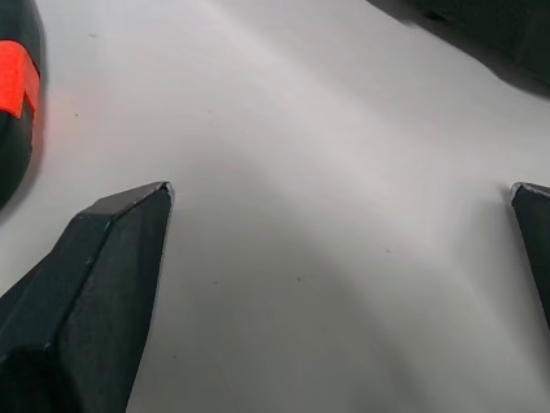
Please report the distance between the lens and the surface at column 549, row 248.
[1] 15 cm [2] 8 cm
2
The surface at column 514, row 68 closer than the surface at column 56, row 261?
[1] No [2] Yes
1
How far away from the viewer does the surface at column 513, row 386 sit?
[1] 14 cm [2] 8 cm
2
From the camera, how far is the surface at column 118, row 65?
[1] 14 cm [2] 63 cm [3] 29 cm
1
farther from camera: the surface at column 87, row 246 than the surface at column 529, row 46?
[1] Yes [2] No
2
